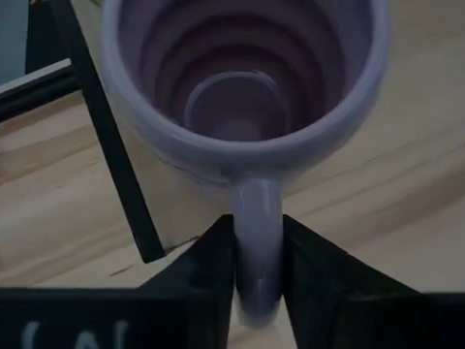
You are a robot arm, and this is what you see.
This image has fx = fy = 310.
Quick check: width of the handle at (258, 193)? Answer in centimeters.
1.2 centimeters

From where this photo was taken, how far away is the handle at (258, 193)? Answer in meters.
0.089 meters

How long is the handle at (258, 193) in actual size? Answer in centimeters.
4.5 centimeters

